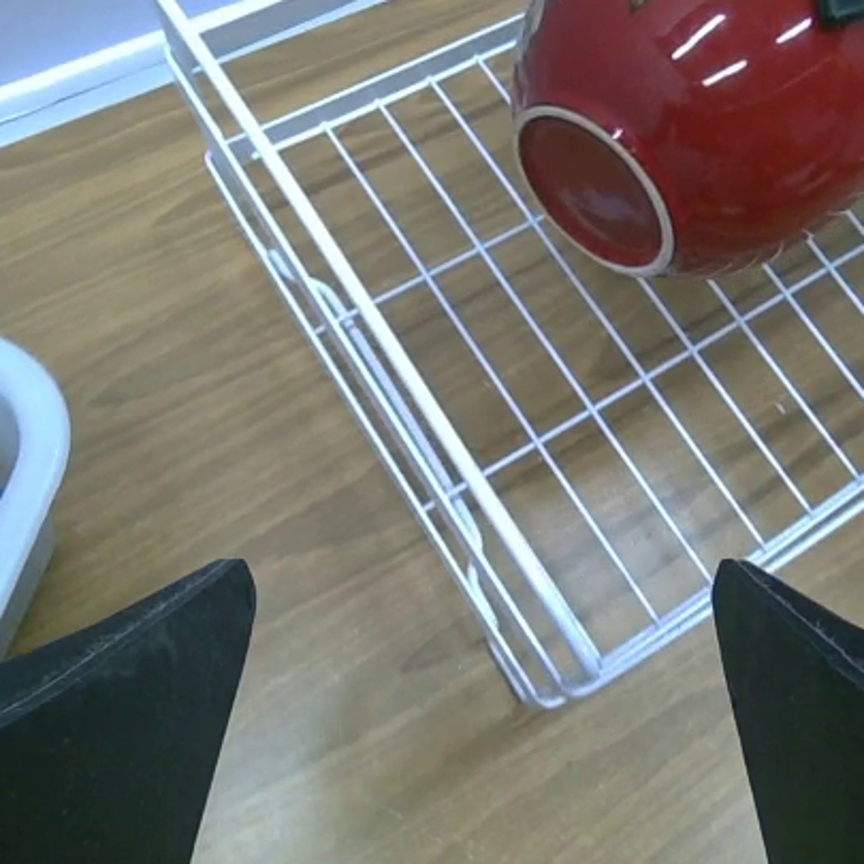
Sorting the image centre and the dish rack located at x=602, y=485 by x ascending, which comes first, the object or the centre?
(A) the object
(B) the centre
-> B
To slide the white plastic basket located at x=1, y=400 to the horizontal centre of the photo, which way should it move, left or right?
(A) right
(B) left
-> A
